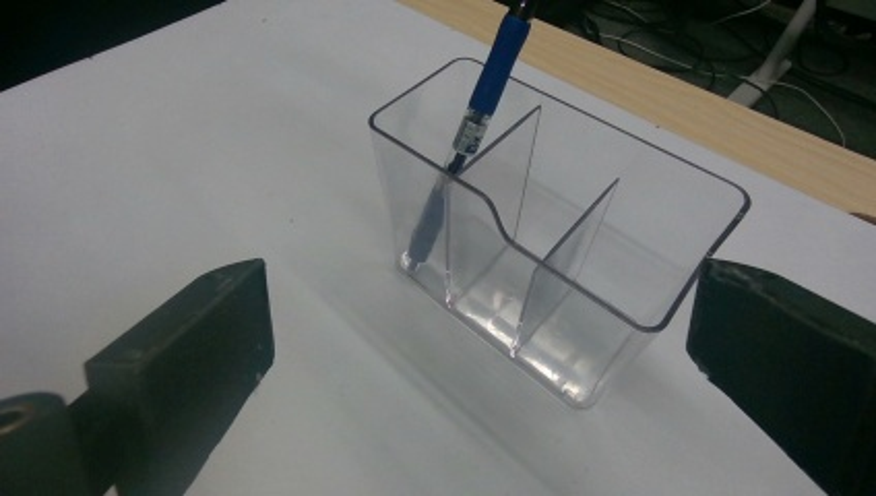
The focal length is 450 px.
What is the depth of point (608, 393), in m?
0.211
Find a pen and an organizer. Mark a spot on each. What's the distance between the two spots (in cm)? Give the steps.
Pen: at (513, 34), depth ≈ 17.2 cm
Organizer: at (587, 220), depth ≈ 17.4 cm
Offset in the image plane ≈ 7.7 cm
Depth offset = 17.4 − 17.2 = 0.2 cm
Straight-line distance = √(offset in the image plane² + depth offset²) = √(7.7² + 0.2²) = 7.7 cm
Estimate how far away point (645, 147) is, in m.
0.163
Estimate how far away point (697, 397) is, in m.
0.209
